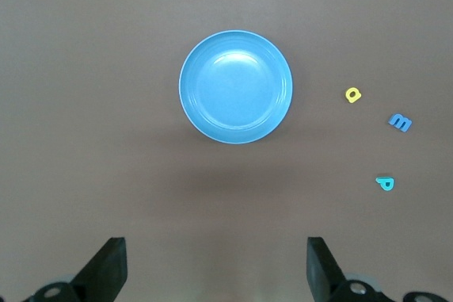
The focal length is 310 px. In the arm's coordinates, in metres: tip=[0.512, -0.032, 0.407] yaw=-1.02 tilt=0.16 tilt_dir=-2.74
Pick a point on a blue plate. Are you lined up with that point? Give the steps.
Blue plate: pixel (235, 84)
Going straight down, the gripper lands at: (236, 106)
Offset right in the picture ≈ 0.000 m
Offset up in the picture ≈ 0.040 m
Picture right, in the arm's axes = (cos(yaw), sin(yaw)) = (cos(-1.02), sin(-1.02)) = (0.523, -0.852)
Picture up, in the arm's axes = (-sin(yaw), cos(yaw)) = (0.852, 0.523)
Move = offset right × picture right + offset up × picture up = 0.000 × (0.523, -0.852) + 0.040 × (0.852, 0.523) = (0.034, 0.021) m
New position = tip + move = (0.512, -0.032) + (0.034, 0.021) = (0.546, -0.011) m
Length of the move = √(0.034² + 0.021²) = 0.040 m
Lined up (within 0.02 m)? 0.040 ≥ 0.02, so no
